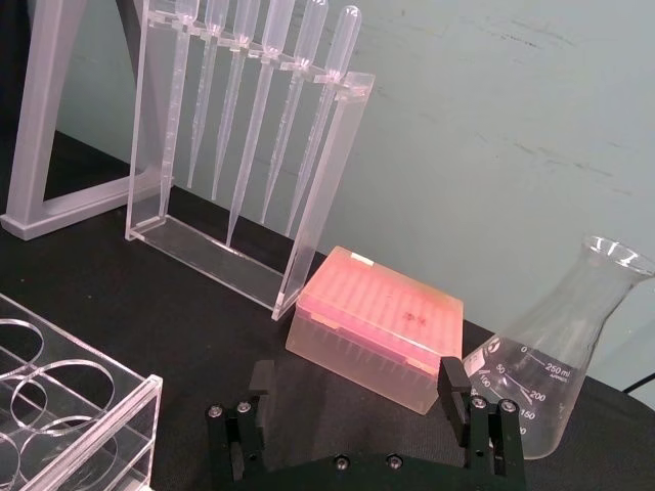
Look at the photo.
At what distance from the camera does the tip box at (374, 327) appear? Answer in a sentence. The tip box at (374, 327) sits 0.278 metres from the camera.
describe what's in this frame Various lab items sit on a dark surface against a pale wall, with a black gripper at the bottom edge.
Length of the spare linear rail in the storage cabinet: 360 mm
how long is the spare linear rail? The spare linear rail is 360 mm long.
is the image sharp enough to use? Yes, it's a bit soft and grainy, but the main objects are clear enough to make out.
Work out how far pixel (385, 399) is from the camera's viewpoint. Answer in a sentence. Looking through the camera, pixel (385, 399) is about 0.296 metres away.
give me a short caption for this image Gripper view of a lab bench with assorted labware.
